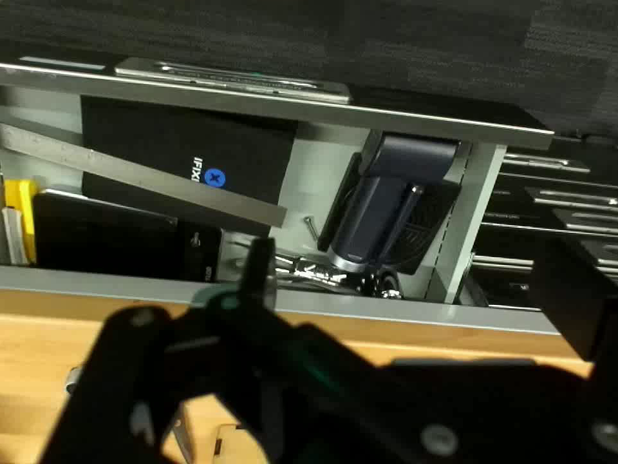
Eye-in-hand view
how far away is the spot at [499, 154] from the camera in this shot
In cm, please. 48.1
In this picture, how far from the camera is the spot at [30, 290]? In cm, please. 47.3
Calculate the distance from the spot at [489, 75] to the spot at [548, 67]. In cm, please. 15.4
Work out how far the spot at [489, 75] is from the camera's viewpoint. In cm, please. 126.1
